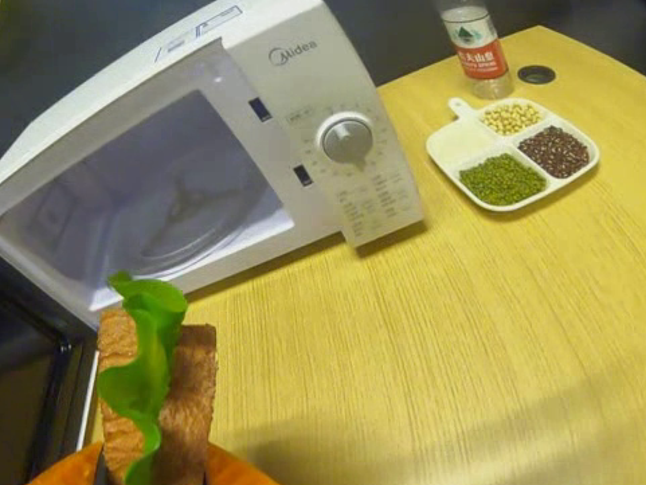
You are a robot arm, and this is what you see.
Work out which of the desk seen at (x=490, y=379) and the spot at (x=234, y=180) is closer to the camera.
The desk seen at (x=490, y=379).
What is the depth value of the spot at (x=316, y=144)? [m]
Around 0.327 metres.
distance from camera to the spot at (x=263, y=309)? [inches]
Around 16.4 inches.
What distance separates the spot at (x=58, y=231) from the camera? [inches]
Around 16.6 inches.
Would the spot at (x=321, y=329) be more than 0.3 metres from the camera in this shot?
Yes.
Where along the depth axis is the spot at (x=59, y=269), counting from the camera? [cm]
Around 39.9 centimetres.
